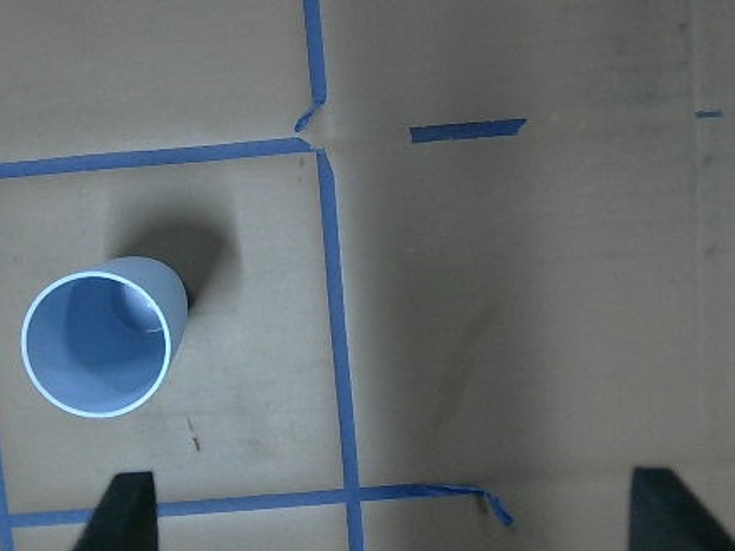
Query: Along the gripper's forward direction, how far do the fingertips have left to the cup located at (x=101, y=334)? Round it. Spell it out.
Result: thirty-three centimetres
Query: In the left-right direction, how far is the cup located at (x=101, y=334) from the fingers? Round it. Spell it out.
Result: sixteen centimetres to the left
